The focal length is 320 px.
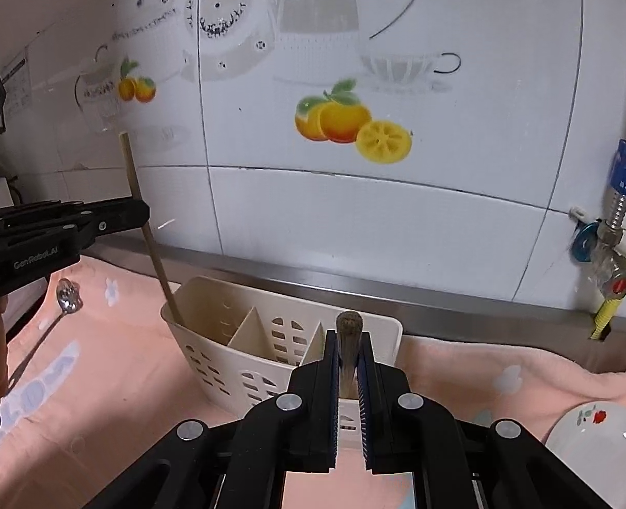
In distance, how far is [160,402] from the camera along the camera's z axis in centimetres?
31.7

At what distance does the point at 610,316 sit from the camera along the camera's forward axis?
0.743ft

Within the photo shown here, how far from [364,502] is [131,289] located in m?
0.397

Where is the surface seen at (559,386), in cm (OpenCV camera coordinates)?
(27.7, 15.2, 25.8)

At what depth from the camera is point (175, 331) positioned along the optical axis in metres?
0.247

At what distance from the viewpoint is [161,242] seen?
39.2 cm

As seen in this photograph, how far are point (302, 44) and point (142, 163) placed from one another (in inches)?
9.23

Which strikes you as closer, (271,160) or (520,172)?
(520,172)

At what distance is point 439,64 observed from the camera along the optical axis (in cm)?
19.4

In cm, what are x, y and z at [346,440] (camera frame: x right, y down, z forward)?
(2.9, 17.7, 26.5)

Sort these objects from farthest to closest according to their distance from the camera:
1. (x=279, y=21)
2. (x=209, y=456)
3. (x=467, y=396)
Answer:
(x=467, y=396) → (x=279, y=21) → (x=209, y=456)

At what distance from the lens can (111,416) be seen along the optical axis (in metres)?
0.292

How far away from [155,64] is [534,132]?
0.359 meters

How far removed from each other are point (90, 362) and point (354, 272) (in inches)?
15.38

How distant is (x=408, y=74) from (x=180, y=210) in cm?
28.4

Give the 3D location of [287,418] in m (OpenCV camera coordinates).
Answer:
(-0.007, 0.038, 0.067)

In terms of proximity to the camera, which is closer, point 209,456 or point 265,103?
point 209,456

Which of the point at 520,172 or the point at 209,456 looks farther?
the point at 520,172

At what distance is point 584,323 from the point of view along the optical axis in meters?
0.245

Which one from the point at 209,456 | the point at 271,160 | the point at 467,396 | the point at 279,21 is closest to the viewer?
the point at 209,456

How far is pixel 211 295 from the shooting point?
0.291 m

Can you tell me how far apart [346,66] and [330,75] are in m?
0.015

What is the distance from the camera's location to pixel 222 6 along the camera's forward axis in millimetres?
210
